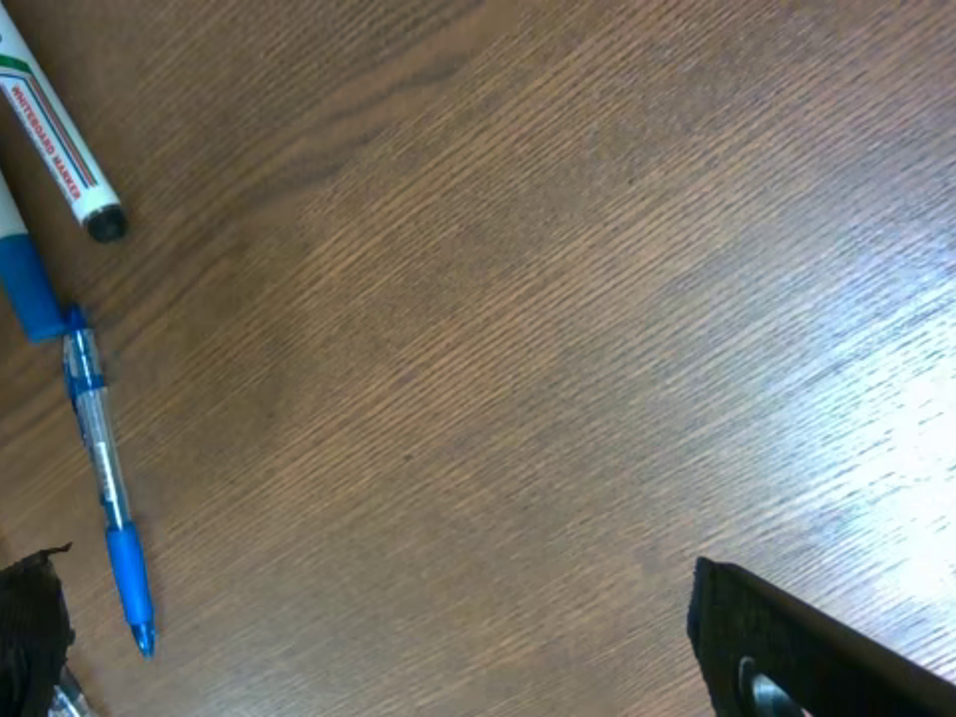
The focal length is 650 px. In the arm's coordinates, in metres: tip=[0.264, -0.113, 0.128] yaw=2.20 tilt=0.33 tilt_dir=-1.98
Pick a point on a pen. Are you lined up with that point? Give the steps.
Pen: at (82, 371)
Where the gripper would land: (451, 399)
Gap right in the picture ≈ -0.139 m
Gap up in the picture ≈ 0.006 m
Picture right, in the arm's axes = (cos(yaw), sin(yaw)) = (cos(2.20), sin(2.20)) = (-0.589, 0.808)
Picture up, in the arm's axes = (-sin(yaw), cos(yaw)) = (-0.808, -0.589)
Move = gap right × picture right + gap up × picture up = -0.139 × (-0.589, 0.808) + 0.006 × (-0.808, -0.589) = (0.077, -0.116) m
New position = tip + move = (0.264, -0.113) + (0.077, -0.116) = (0.341, -0.229) m
Distance to move = √(0.077² + (-0.116)²) = 0.139 m
Lined up (within 0.02 m)? 0.139 ≥ 0.02, so no
